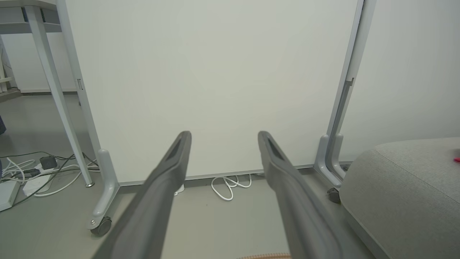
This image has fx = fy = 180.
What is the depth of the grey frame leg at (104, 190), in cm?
64.4
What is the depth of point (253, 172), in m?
0.836
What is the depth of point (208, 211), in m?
0.709
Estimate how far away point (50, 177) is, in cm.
84.1
